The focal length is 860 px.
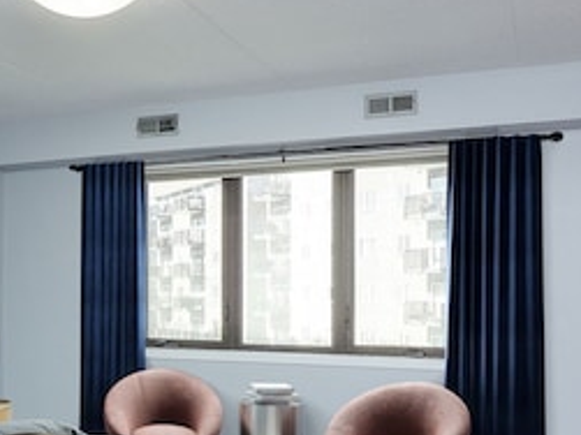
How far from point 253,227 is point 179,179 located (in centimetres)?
67

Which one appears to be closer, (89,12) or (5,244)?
(89,12)

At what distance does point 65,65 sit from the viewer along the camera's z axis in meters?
4.88

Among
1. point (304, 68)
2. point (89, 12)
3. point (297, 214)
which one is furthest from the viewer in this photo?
point (297, 214)

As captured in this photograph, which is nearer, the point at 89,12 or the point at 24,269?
the point at 89,12

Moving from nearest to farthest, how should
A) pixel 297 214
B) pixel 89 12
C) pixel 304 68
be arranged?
pixel 89 12
pixel 304 68
pixel 297 214

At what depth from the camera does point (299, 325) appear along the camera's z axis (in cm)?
611

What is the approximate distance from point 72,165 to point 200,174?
38.2 inches

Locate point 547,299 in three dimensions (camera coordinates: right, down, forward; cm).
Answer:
(150, 51, 550)

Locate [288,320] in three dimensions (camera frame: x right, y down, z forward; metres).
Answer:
(-0.02, 0.73, 6.14)

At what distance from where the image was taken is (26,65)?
4832 mm

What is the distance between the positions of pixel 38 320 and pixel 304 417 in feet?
7.14

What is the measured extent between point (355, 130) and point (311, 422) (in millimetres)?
1945

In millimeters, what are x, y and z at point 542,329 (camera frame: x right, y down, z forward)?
(1470, 689, 5445)

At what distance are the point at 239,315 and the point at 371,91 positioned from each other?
72.0 inches

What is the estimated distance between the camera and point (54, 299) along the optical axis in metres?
6.37

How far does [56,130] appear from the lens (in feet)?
20.2

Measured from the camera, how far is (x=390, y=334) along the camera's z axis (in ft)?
19.4

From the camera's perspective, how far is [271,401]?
219 inches

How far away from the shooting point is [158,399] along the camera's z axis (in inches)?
228

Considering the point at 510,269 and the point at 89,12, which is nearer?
the point at 89,12

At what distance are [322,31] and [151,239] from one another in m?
2.54

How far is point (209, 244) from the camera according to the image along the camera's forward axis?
6367mm
